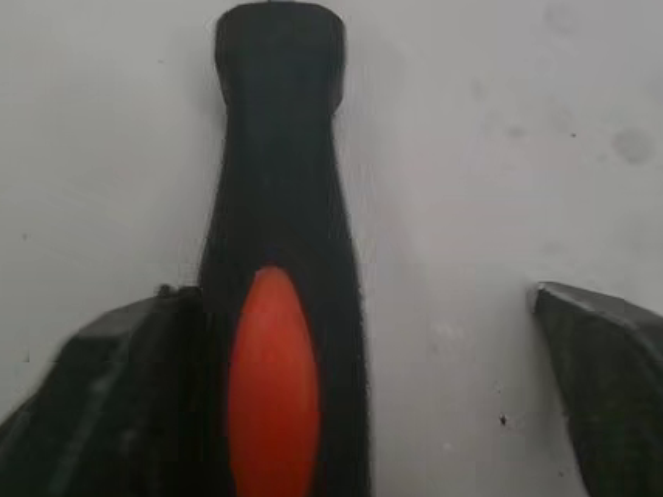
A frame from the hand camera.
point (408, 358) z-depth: 9.7 cm
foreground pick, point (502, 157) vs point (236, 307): point (236, 307)
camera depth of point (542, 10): 12.1 cm
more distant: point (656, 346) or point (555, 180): point (555, 180)
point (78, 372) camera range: 6.6 cm
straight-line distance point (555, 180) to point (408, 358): 4.3 cm
